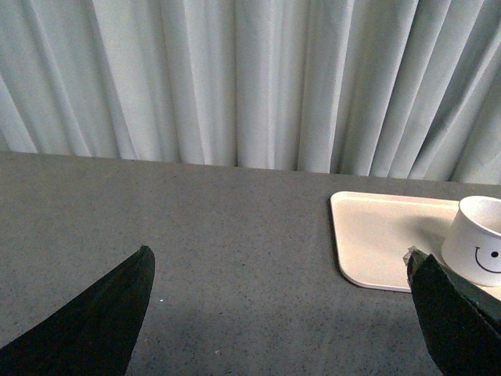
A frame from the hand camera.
you're the gripper. is the mug at x=472, y=244 less than 20 cm from your fingertips? (Y/N)
N
